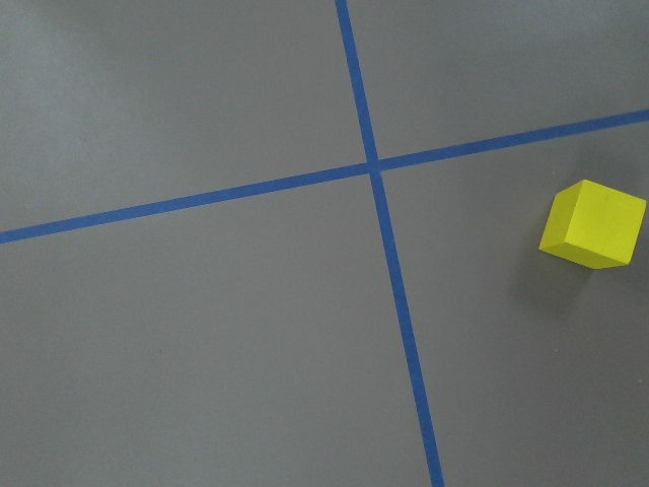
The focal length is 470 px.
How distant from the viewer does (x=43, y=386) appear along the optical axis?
404mm

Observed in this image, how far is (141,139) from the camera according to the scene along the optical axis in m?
0.42

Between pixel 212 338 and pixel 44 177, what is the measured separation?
212 mm

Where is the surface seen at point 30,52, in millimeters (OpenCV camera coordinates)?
(-274, -180, 437)

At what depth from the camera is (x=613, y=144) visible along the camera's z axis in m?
0.41

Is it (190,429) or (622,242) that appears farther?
(190,429)

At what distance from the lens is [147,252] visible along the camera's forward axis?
41.2 centimetres

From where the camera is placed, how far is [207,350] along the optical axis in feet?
1.32

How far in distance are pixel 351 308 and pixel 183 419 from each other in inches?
6.68

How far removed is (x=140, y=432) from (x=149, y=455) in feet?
0.07

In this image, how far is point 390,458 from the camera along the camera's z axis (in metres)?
0.39

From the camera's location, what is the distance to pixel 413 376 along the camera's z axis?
0.39m

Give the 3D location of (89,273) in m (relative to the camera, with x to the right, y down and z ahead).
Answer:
(-0.206, 0.024, 0.412)

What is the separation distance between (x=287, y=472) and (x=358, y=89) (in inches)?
13.12

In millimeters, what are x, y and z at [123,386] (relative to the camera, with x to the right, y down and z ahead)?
(-172, 120, 401)

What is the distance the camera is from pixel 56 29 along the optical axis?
438 millimetres

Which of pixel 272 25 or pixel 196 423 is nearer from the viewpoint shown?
pixel 196 423

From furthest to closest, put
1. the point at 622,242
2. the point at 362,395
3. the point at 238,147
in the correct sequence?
1. the point at 238,147
2. the point at 362,395
3. the point at 622,242

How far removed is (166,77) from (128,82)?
3.6 cm

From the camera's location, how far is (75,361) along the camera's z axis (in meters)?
0.41

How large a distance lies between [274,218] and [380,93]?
0.15 metres

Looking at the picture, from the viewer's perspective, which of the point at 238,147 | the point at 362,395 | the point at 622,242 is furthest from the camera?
the point at 238,147
